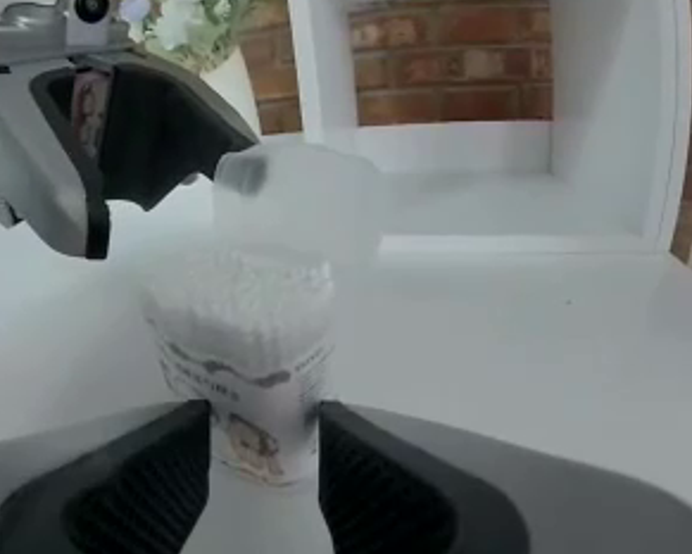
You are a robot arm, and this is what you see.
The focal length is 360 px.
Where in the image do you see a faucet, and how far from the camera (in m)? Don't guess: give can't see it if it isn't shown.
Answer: can't see it
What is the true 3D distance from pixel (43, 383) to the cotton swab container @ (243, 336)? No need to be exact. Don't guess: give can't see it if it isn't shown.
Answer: 0.18 m
